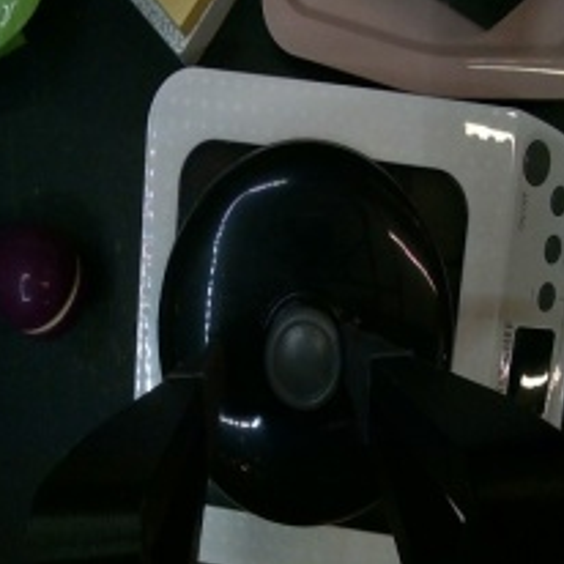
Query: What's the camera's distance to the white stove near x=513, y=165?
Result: The depth at the white stove near x=513, y=165 is 6.6 in.
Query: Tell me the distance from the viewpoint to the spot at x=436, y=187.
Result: Seen from the camera, the spot at x=436, y=187 lies at a depth of 6.6 in.
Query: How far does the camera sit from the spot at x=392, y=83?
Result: The spot at x=392, y=83 appears at a camera distance of 7.4 in.
